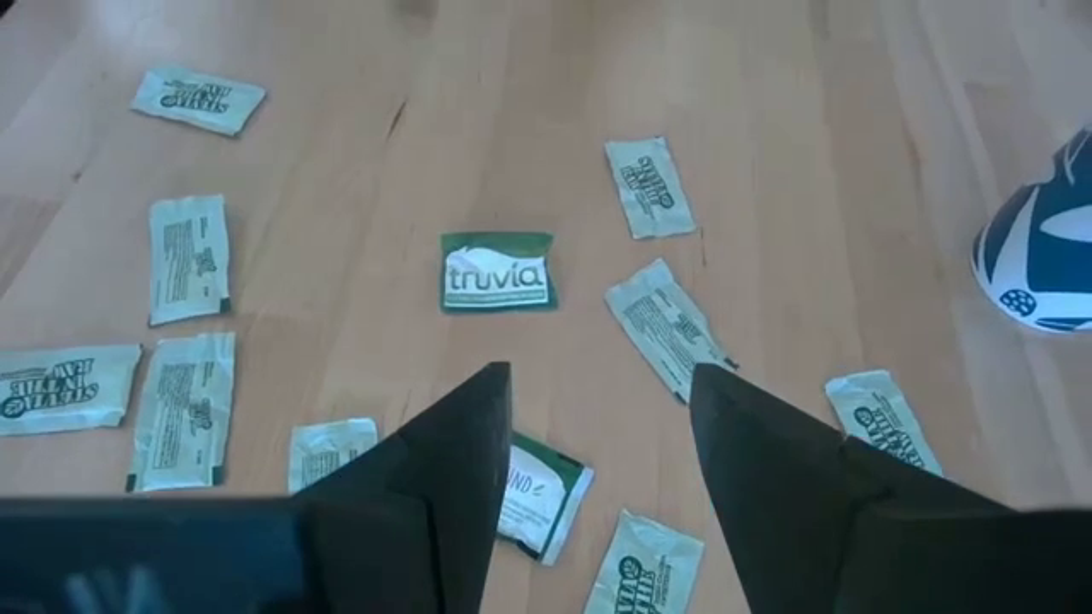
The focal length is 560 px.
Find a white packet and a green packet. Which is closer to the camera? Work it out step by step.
White packet: pixel (65, 386), depth ~ 21.7 cm
Green packet: pixel (495, 275), depth ~ 25.2 cm
Depths: 21.7 < 25.2
Closer: white packet
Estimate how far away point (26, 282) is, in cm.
23.7
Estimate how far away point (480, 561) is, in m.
0.082
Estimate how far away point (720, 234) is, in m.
0.276
